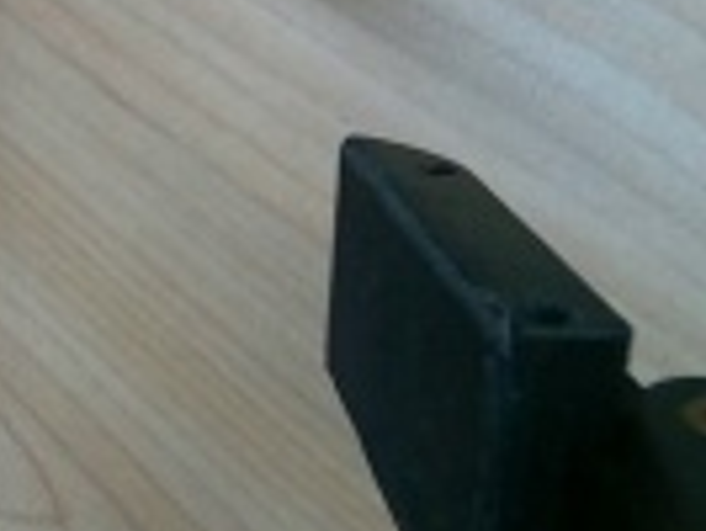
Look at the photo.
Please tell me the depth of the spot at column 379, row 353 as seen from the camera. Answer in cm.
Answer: Somewhere near 9.7cm.
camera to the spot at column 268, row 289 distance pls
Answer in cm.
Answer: Estimated at 17.6cm.
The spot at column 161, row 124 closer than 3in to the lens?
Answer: no
